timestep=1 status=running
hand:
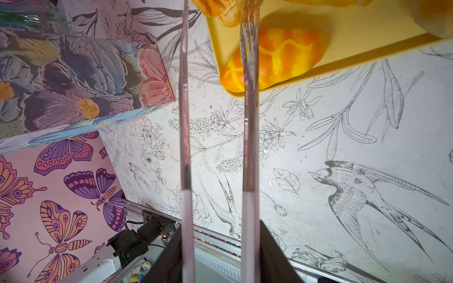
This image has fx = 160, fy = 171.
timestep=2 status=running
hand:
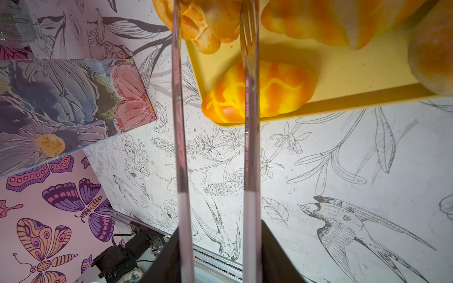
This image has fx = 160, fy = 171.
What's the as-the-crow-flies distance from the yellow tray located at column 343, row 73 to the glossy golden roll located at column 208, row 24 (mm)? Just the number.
125
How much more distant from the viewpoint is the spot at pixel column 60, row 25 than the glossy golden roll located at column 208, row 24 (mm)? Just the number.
255
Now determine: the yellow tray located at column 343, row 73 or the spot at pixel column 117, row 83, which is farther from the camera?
spot at pixel column 117, row 83
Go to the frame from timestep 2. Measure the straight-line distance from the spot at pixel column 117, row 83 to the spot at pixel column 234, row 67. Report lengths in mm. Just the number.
210
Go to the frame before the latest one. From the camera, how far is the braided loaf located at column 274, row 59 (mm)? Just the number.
175
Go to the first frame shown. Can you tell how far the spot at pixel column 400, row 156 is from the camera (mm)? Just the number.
169
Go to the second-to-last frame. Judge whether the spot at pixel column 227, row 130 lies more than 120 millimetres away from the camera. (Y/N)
Y
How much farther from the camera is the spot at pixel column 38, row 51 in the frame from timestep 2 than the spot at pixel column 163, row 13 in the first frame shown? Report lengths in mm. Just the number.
216
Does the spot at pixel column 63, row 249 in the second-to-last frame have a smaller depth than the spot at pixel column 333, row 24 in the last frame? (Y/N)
N
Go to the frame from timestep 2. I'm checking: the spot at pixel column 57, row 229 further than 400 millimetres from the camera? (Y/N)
Y
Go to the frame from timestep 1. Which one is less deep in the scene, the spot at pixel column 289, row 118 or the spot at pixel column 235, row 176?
spot at pixel column 289, row 118
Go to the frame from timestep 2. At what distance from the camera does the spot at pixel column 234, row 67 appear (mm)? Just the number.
166
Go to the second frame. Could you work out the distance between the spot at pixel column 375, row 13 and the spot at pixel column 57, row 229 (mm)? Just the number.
979
